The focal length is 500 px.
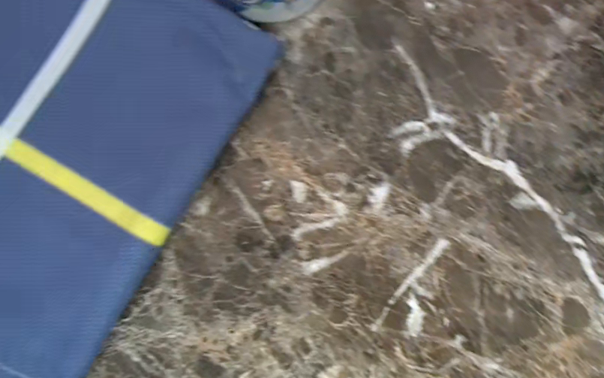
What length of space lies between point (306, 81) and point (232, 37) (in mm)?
39

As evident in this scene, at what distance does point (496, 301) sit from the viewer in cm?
23.2

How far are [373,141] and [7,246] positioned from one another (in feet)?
0.546

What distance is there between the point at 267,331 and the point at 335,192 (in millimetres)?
69

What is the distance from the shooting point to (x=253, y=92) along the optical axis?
0.258 m

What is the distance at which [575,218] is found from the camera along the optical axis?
0.235 meters

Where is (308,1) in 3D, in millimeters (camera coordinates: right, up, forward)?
(6, 87, 262)

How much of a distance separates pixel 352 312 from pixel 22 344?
0.456ft

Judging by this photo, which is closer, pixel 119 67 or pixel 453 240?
pixel 453 240

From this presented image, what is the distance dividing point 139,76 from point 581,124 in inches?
8.69

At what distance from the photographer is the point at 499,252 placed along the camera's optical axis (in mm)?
236

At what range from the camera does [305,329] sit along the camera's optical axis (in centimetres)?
24.1

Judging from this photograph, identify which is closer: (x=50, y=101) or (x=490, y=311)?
(x=490, y=311)

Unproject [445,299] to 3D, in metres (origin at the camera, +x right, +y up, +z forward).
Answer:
(0.070, -0.050, 0.236)

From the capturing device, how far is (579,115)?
245 mm

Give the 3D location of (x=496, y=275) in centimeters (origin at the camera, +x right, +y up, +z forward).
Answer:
(9.6, -4.0, 23.5)

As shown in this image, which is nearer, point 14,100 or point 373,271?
point 373,271

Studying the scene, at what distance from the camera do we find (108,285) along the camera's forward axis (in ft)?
0.810

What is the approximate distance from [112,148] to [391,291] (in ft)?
0.465

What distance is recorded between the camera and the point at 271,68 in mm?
259

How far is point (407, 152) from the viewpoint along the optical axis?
0.828 feet
